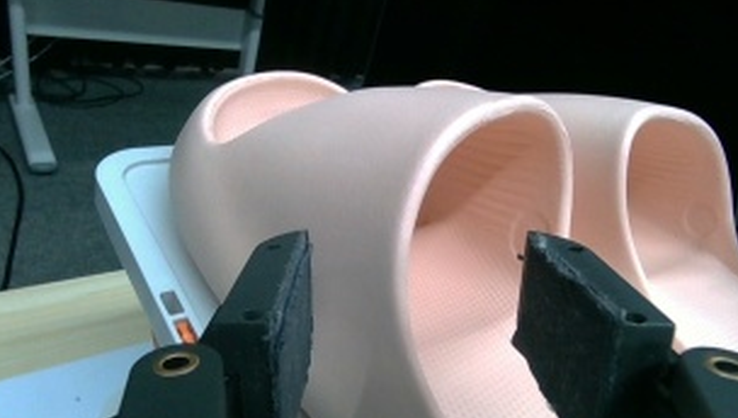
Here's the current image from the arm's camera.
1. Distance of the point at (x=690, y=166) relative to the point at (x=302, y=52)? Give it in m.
2.40 meters
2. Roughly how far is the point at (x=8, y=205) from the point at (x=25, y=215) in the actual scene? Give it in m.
0.06 meters
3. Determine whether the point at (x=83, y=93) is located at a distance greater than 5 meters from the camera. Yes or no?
No
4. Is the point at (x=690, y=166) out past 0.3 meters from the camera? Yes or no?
No
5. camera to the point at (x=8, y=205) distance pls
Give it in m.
1.34 meters
